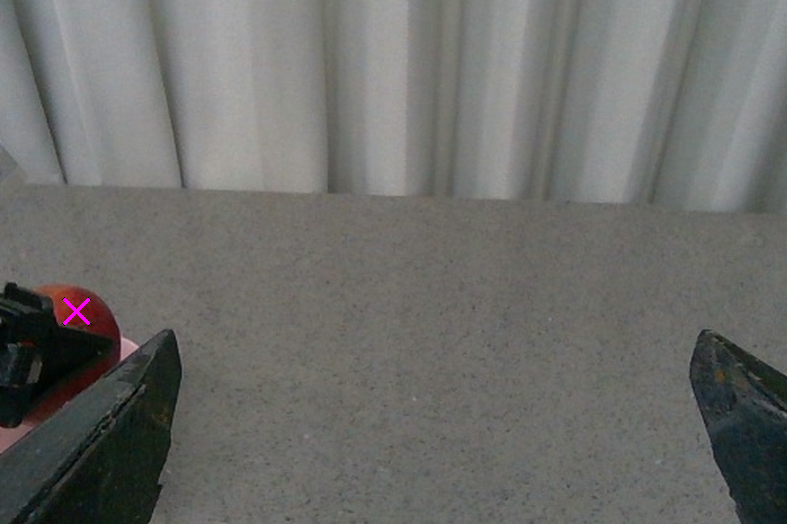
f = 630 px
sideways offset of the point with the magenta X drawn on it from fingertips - left by 181 millimetres
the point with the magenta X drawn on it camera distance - 361 millimetres
